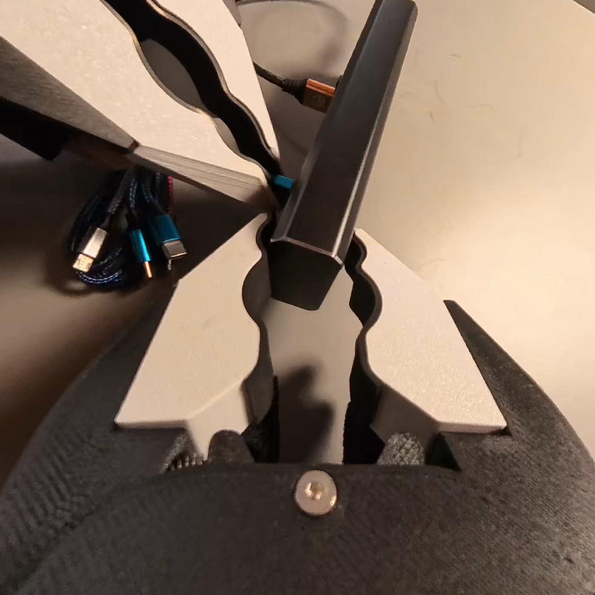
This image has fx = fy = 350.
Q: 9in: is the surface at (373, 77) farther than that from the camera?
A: No.
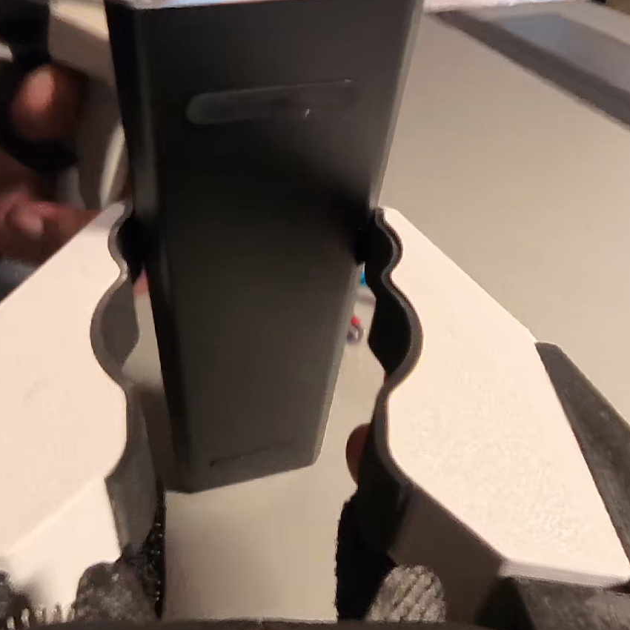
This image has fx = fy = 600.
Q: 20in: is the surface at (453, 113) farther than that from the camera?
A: No.
